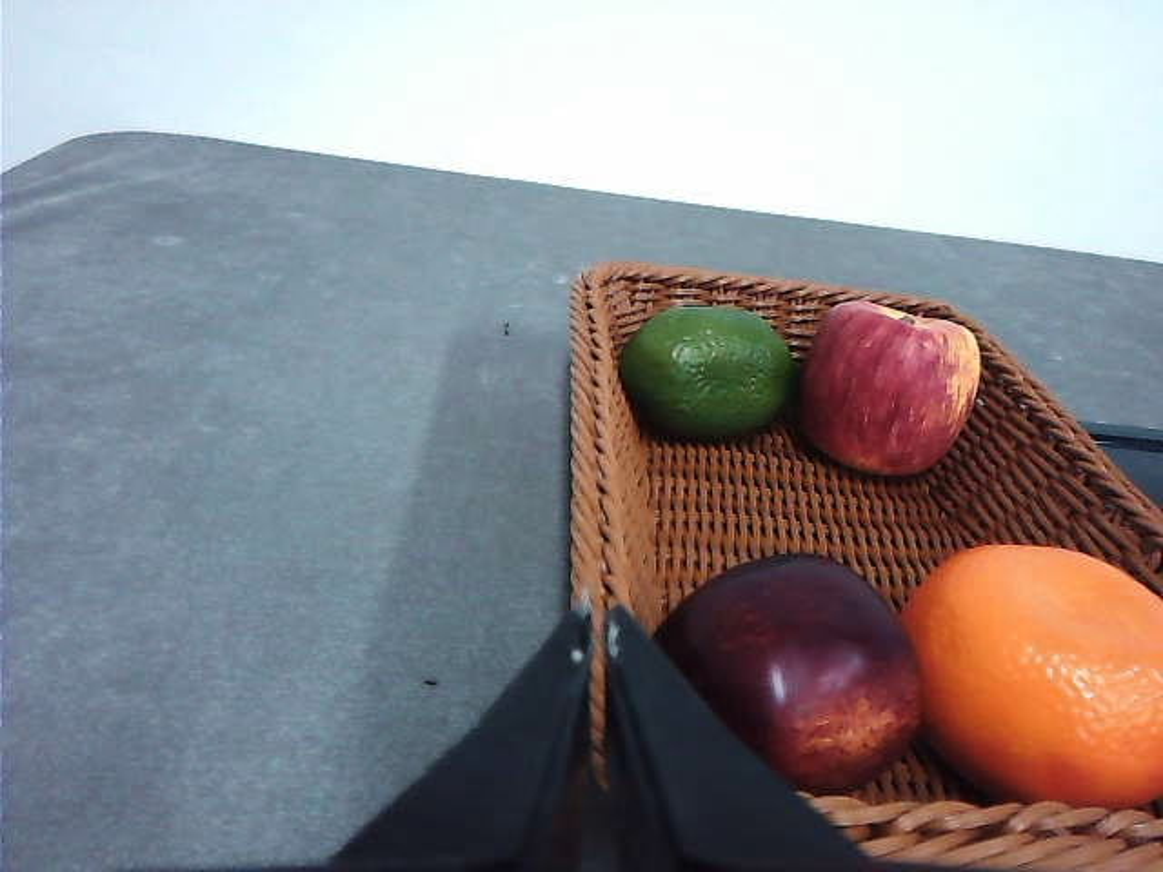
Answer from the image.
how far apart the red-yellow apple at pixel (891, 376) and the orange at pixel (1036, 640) 0.141 meters
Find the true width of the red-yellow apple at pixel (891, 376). 0.068 meters
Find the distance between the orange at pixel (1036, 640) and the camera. 0.211 meters
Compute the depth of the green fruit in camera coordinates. 0.342 meters
